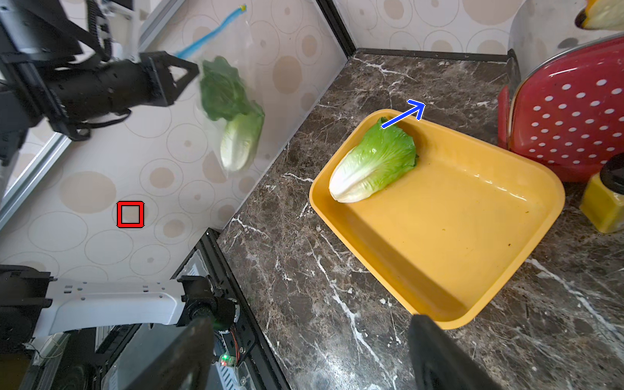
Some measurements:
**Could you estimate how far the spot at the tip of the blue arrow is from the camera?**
Approximately 56.5cm.

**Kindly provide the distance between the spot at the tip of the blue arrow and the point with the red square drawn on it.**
Approximately 78.2cm.

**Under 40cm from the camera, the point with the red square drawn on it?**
No.

